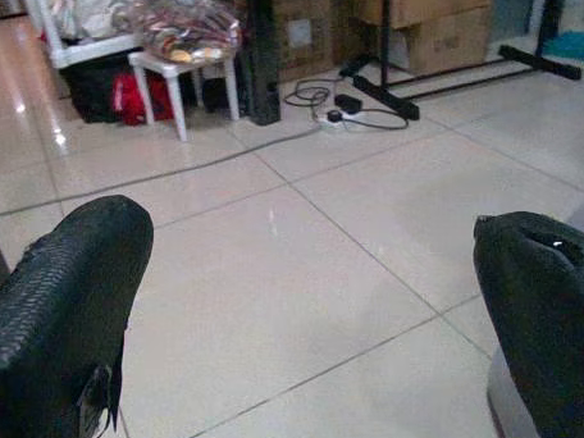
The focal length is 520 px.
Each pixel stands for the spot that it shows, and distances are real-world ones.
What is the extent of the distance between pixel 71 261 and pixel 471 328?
0.94 metres

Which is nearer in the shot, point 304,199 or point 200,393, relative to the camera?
point 200,393

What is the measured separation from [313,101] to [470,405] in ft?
3.88

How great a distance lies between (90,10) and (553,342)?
6.034ft

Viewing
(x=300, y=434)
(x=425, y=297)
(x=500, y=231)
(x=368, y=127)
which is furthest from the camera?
(x=368, y=127)

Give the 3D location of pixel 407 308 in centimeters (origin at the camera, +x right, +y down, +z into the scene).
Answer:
(21.3, 16.3, 97.8)

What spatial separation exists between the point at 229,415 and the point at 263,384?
73 mm

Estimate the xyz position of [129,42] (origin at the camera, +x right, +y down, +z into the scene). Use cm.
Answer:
(-52.6, -57.2, 165.5)

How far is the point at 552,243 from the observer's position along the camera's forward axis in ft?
0.27

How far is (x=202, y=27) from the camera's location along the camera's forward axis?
1.43 m

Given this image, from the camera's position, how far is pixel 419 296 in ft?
3.28

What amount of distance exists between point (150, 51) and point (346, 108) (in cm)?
60.7

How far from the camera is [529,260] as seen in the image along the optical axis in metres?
0.08

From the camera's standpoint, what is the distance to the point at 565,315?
0.246 feet

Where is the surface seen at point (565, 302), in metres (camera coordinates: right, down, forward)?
(0.038, 0.012, 0.075)

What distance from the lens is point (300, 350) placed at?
3.004ft

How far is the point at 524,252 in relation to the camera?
8.3 centimetres

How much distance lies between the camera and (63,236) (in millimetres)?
79

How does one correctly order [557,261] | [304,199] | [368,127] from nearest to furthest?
[557,261] → [304,199] → [368,127]

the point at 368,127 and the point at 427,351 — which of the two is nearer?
the point at 427,351

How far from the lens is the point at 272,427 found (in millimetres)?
808

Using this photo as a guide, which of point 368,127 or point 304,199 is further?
point 368,127

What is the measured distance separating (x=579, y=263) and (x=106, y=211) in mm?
73
